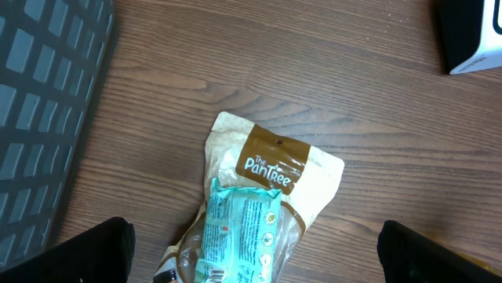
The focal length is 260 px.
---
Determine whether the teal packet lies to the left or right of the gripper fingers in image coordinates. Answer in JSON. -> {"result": "left"}
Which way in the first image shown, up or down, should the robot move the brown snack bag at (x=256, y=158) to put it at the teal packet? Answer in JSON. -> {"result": "down"}
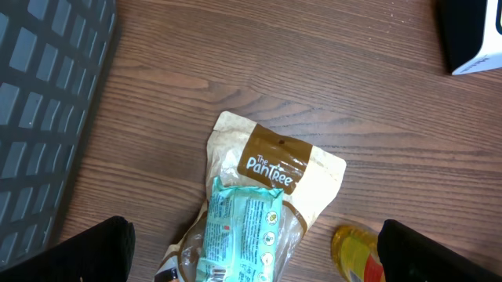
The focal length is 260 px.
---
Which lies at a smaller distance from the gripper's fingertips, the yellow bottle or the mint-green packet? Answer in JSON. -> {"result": "mint-green packet"}
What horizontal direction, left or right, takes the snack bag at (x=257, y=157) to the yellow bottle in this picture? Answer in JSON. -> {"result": "right"}
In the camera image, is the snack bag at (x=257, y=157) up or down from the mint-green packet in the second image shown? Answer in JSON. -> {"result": "up"}
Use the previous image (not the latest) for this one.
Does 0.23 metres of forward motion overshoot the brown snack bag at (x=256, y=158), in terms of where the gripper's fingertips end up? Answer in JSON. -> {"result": true}
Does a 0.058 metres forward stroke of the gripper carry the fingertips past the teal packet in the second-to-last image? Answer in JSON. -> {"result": false}
